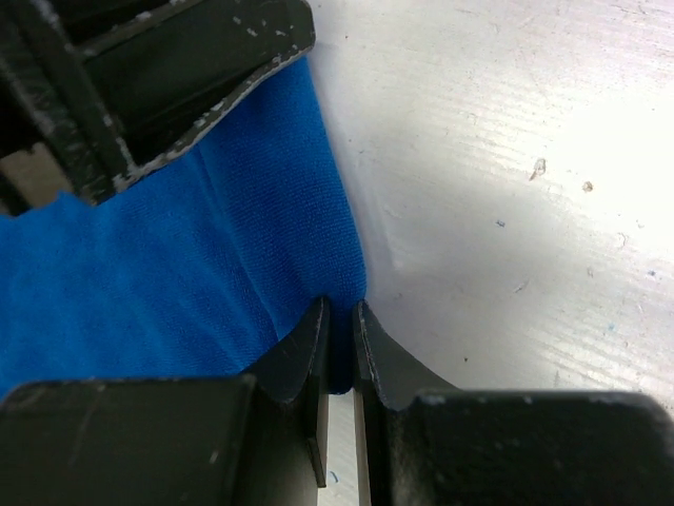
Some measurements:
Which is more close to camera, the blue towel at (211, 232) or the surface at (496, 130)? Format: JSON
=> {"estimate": "surface at (496, 130)"}
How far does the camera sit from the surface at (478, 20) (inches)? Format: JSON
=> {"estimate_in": 5.1}
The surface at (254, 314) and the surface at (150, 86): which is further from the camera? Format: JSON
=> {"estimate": "surface at (254, 314)"}
